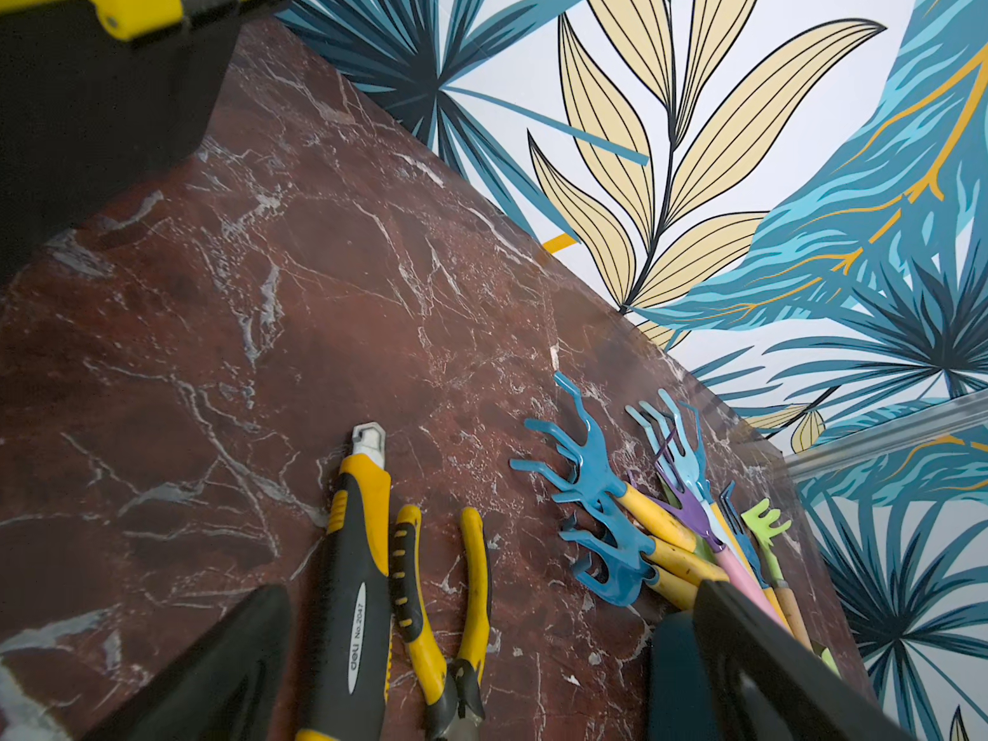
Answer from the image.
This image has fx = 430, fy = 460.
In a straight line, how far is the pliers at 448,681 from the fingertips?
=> Approximately 0.147 m.
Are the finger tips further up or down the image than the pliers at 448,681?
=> The finger tips are further up in the image.
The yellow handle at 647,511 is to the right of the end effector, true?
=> Yes
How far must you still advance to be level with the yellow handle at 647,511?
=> The yellow handle at 647,511 is 0.221 m ahead.
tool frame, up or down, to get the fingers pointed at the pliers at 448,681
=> Shift down.
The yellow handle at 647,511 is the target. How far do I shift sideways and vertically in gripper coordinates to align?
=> Shift 0.140 m right and 0.200 m down.
